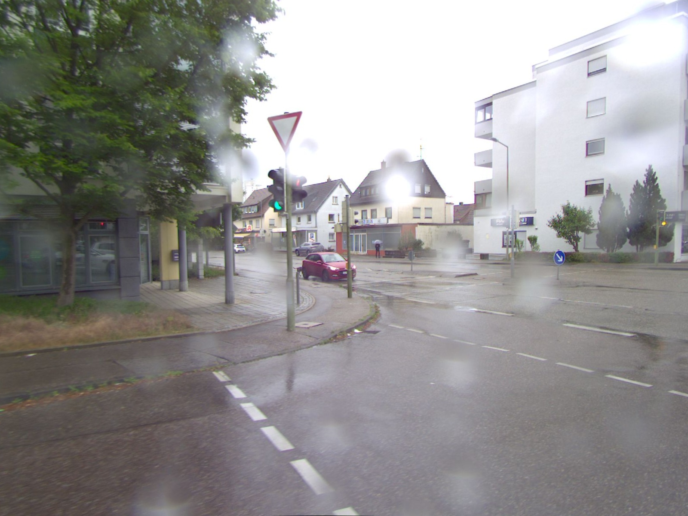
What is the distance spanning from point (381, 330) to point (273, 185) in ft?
12.0

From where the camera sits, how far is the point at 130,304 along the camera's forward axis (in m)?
8.86

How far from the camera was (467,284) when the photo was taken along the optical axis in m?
17.7

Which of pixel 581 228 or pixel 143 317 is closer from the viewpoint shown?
pixel 143 317

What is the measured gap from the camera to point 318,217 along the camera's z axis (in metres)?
62.9

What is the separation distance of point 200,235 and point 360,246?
29581 millimetres

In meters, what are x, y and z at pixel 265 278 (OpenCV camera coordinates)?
(-4.00, 1.01, 21.41)

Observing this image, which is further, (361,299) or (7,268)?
(361,299)

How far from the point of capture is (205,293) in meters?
14.7

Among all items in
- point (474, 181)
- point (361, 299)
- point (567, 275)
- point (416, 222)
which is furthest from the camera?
point (416, 222)

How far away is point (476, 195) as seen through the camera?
143 ft

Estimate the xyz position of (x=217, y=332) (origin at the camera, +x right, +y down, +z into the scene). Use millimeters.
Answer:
(-2375, 1348, 7845)

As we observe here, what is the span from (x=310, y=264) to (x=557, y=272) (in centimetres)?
1226

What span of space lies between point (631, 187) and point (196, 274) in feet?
88.9

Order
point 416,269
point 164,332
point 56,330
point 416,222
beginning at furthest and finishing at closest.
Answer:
point 416,222 > point 416,269 > point 164,332 > point 56,330

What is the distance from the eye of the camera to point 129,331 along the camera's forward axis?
698cm

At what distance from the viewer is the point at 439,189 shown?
52275 mm

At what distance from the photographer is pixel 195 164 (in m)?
9.60

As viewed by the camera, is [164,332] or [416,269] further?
[416,269]

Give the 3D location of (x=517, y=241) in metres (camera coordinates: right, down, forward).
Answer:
(14.68, -1.36, 36.55)

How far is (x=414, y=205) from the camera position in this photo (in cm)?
5020

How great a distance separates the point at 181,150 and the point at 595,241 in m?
28.5

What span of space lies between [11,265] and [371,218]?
4012 centimetres
